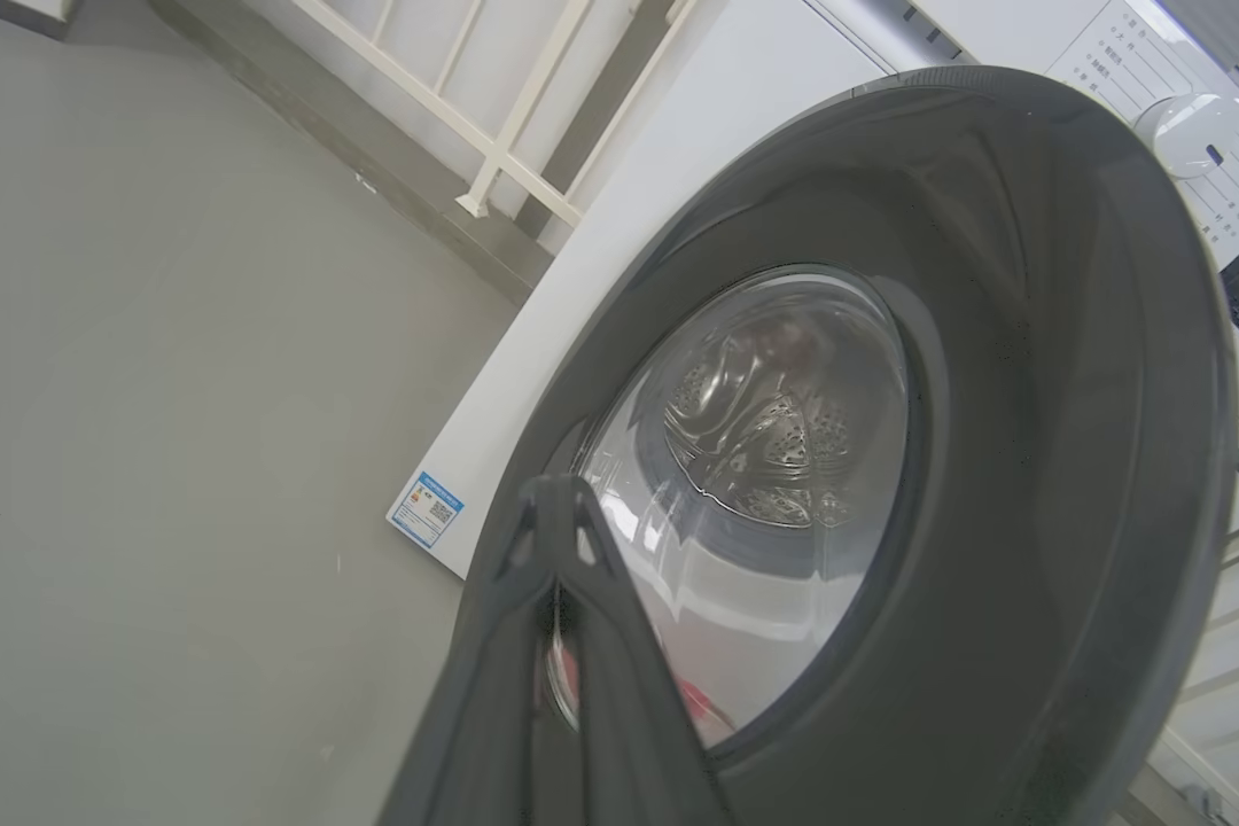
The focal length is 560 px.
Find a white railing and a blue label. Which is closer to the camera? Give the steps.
White railing: at (509, 126), depth ~ 135.9 cm
Blue label: at (426, 507), depth ~ 73.2 cm
Depths: 73.2 < 135.9
Closer to the camera: blue label
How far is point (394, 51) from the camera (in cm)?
137.9
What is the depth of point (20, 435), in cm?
60.3
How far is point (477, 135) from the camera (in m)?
1.39
